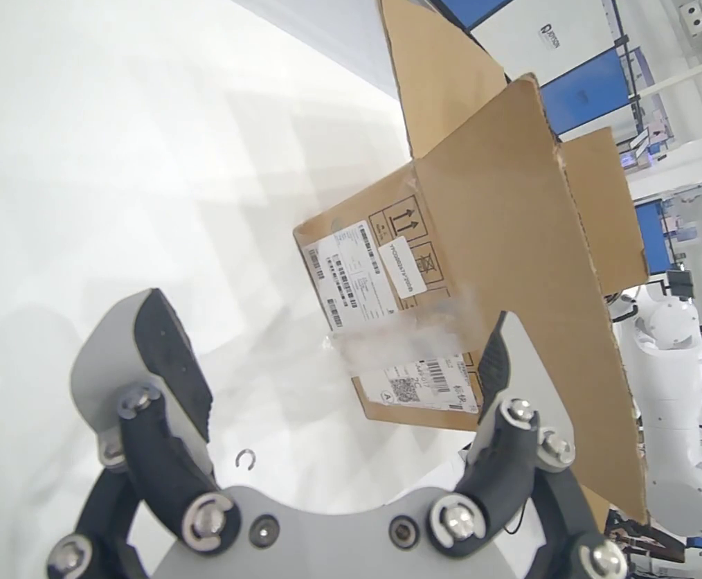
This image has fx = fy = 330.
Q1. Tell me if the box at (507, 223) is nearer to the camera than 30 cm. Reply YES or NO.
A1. YES

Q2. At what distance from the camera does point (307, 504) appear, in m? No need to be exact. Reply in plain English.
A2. The distance between the lens and point (307, 504) is 0.31 m.

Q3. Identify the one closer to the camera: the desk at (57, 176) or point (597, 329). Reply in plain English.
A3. Looking at the desk at (57, 176) and point (597, 329), the camera sits closer to point (597, 329).

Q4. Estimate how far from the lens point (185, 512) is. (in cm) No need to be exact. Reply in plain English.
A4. The camera is separated from point (185, 512) by 6 cm.

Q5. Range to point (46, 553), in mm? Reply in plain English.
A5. From the viewpoint of this photo, point (46, 553) is 174 mm away.

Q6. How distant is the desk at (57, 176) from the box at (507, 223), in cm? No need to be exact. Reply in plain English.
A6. The direct distance between the box at (507, 223) and the desk at (57, 176) works out to 30 cm.

